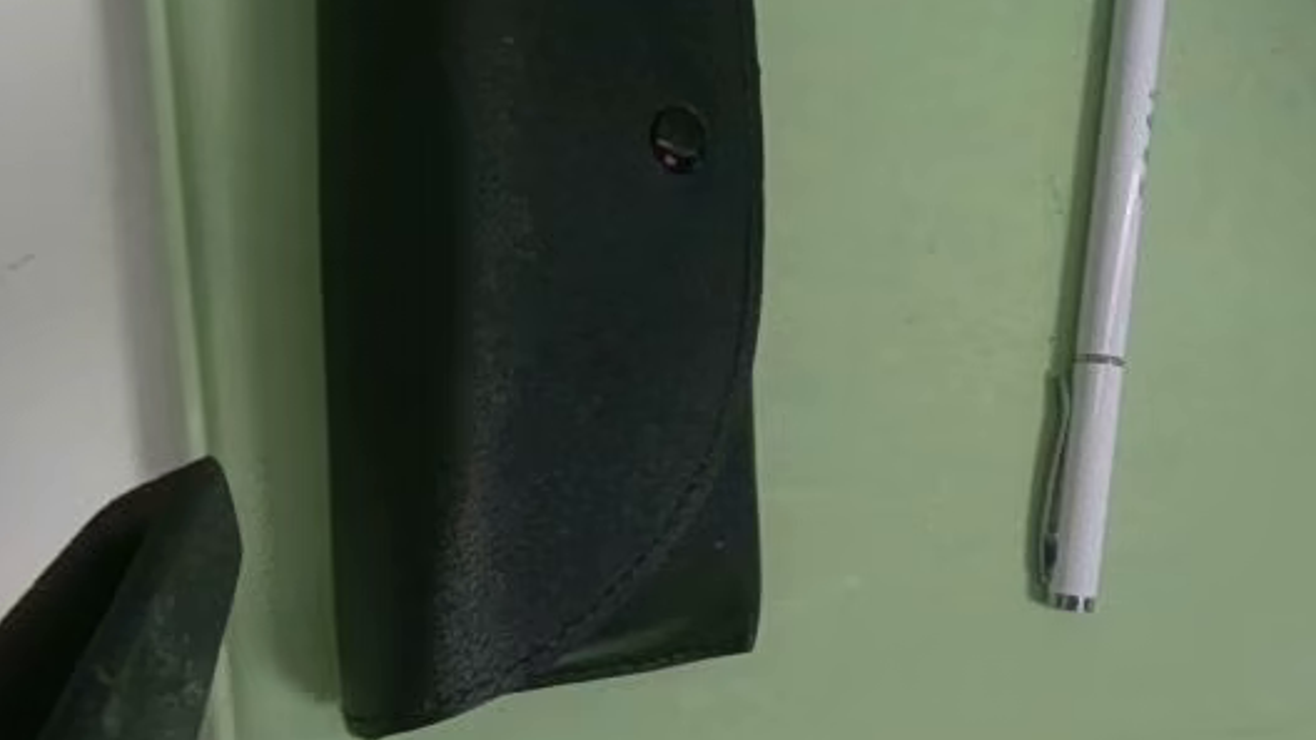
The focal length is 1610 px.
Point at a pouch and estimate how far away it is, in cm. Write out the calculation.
Position in the image: (544, 205)
Edges: (319, 198), (762, 190)
Size in the image = sqrt((762 - 319)^2 + (198 - 190)^2) = 443 px
Real size: about 6.8 cm
Distance from the camera = focal length * real size / size in the image = 1610 * 6.8 / 443 = 24.7 cm
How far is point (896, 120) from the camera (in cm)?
29.0
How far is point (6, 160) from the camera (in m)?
0.245
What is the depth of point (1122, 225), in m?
0.298
